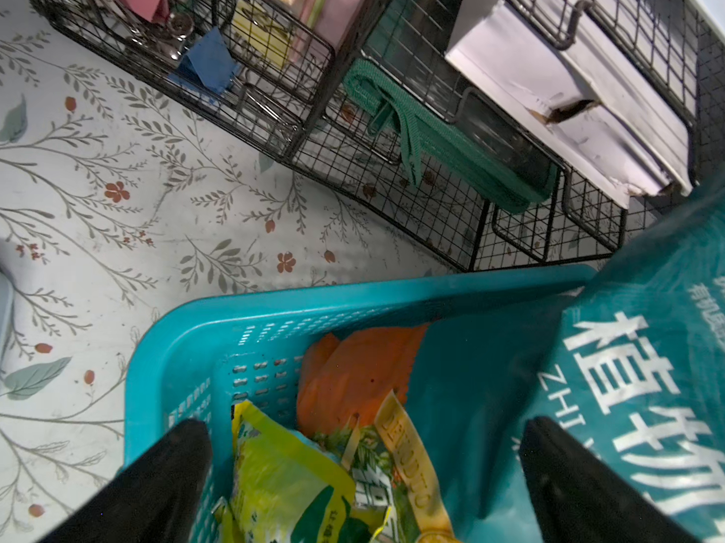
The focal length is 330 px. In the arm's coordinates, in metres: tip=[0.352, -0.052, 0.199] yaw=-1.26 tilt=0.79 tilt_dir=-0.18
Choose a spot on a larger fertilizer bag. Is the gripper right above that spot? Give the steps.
Larger fertilizer bag: pixel (686, 376)
Going straight down, the gripper lands at: (258, 362)
Offset right in the image ~ 0.104 m
Offset up in the image ~ 0.013 m (measured in the arm's xy plane; from this camera angle, the point appears below the landing spot)
Image right, in the arm's axes = (cos(yaw), sin(yaw)) = (cos(-1.26), sin(-1.26)) = (0.306, -0.952)
Image up, in the arm's axes = (-sin(yaw), cos(yaw)) = (0.952, 0.306)
Move = offset right * image right + offset up * image up = 0.104 * (0.306, -0.952) + 0.013 * (0.952, 0.306) = (0.044, -0.095) m
New position = tip + move = (0.352, -0.052) + (0.044, -0.095) = (0.396, -0.147) m
Length of the move = sqrt(0.044**2 + (-0.095)**2) = 0.105 m
Lined up (within 0.02 m)? 0.105 >= 0.02, so no
